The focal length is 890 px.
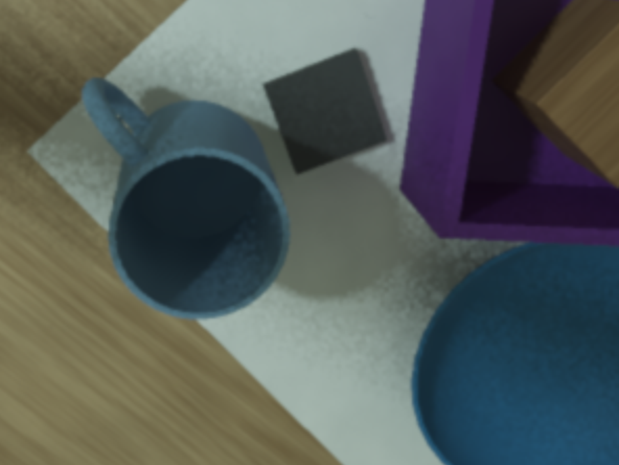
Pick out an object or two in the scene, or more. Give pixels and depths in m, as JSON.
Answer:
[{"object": "block", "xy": [605, 86], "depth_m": 0.404}, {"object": "mug", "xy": [191, 206], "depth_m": 0.457}, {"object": "tile", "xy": [325, 112], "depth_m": 0.446}, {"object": "bowl", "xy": [559, 369], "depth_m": 0.521}]

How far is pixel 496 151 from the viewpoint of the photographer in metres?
0.472

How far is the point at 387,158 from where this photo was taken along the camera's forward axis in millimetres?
468

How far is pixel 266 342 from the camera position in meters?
0.494

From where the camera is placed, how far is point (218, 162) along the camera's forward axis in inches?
17.75

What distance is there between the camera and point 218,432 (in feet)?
1.675

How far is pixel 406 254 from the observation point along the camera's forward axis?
488mm

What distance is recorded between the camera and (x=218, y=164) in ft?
1.481

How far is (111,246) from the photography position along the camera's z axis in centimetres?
36.0
